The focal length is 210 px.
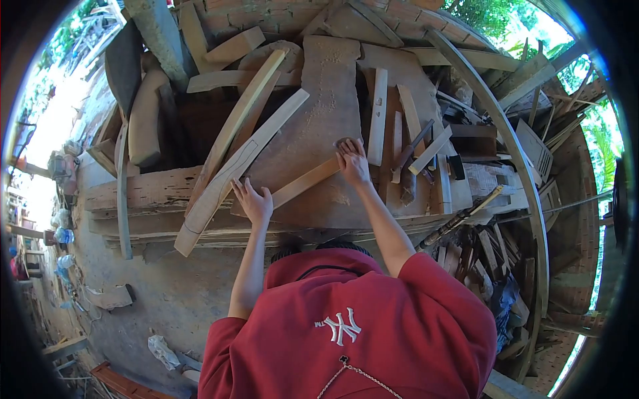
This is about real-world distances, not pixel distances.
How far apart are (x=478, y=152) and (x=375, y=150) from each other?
1.272 meters

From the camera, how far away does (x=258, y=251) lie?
0.474 m

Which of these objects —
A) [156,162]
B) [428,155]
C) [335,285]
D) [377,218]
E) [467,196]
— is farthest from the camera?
[156,162]

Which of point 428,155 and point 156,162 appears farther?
point 156,162

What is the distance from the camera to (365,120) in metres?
0.674

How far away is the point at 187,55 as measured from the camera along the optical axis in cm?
67.2

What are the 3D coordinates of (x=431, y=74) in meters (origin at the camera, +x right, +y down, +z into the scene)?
(0.677, -0.769, 0.893)

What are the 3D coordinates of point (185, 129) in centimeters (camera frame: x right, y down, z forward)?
(-73.4, -41.6, 90.9)

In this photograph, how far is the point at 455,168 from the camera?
0.627 meters

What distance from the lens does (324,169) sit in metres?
0.612

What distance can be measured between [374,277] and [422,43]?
127.4cm

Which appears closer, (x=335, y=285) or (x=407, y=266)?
(x=335, y=285)

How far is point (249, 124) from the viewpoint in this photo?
2.160ft

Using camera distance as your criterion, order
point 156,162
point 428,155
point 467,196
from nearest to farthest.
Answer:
point 428,155, point 467,196, point 156,162

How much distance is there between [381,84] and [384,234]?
610 millimetres

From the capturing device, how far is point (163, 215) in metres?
0.691

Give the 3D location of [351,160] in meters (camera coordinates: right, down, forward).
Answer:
(0.093, -0.119, 0.545)

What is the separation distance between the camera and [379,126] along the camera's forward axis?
0.664m

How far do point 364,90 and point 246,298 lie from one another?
0.806 metres

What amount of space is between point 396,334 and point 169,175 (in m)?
0.812

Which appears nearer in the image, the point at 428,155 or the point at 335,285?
the point at 335,285

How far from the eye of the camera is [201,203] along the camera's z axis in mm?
559

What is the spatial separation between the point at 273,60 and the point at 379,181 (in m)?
0.619
